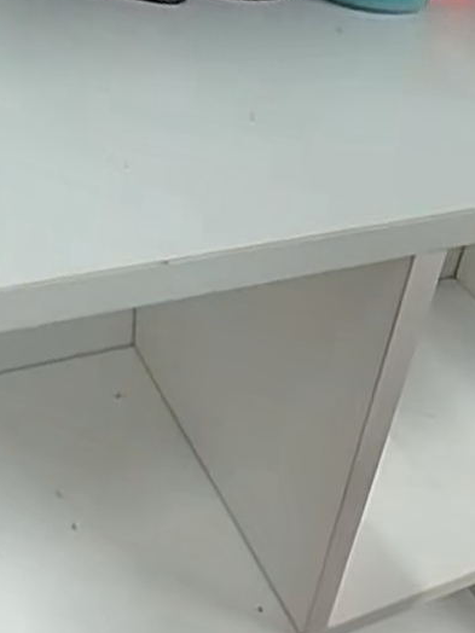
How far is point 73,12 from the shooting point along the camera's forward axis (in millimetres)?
492

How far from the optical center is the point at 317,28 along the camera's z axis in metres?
0.526

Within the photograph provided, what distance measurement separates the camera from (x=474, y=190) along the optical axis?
20.43 inches

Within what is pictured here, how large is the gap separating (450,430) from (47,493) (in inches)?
12.58

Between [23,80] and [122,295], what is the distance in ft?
0.758

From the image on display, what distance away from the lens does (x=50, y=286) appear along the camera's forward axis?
0.942ft

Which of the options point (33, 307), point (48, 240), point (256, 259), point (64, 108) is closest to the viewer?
point (33, 307)

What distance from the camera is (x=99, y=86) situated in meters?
0.495

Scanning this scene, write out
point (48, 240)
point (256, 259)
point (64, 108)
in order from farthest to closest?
point (48, 240)
point (64, 108)
point (256, 259)

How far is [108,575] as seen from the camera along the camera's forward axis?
1.895 feet

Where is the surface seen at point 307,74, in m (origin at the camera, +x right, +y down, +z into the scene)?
(0.041, -0.137, 0.508)

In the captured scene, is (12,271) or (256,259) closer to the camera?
(256,259)

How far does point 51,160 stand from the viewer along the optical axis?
517 millimetres

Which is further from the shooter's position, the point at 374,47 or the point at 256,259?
the point at 374,47

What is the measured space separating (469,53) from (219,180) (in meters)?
0.166

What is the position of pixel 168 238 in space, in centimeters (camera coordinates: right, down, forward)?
(-4.3, -4.8, 55.6)

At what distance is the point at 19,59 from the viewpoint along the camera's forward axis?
481 millimetres

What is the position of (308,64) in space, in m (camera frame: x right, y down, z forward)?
(0.041, -0.143, 0.509)

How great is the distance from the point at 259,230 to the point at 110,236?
9.5 cm

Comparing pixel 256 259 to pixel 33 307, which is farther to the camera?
pixel 256 259

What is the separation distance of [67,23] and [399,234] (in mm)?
248

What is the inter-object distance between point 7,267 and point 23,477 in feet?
0.498

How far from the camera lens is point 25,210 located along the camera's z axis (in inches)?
21.02
